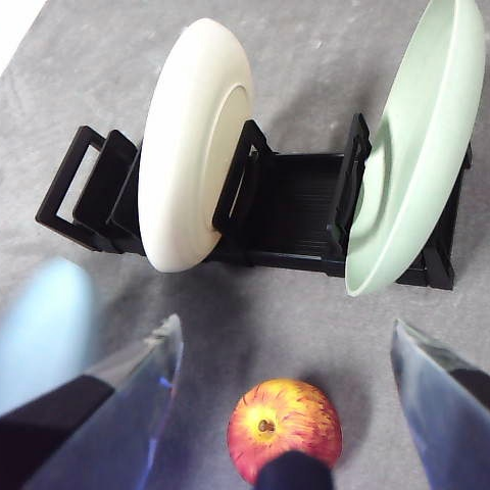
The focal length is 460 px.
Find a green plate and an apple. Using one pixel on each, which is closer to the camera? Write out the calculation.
Green plate: pixel (449, 79), depth ≈ 20.5 cm
Apple: pixel (282, 415), depth ≈ 29.0 cm
Depths: 20.5 < 29.0
Closer: green plate
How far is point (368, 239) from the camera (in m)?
0.359
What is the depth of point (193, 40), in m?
0.290
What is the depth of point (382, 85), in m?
0.450
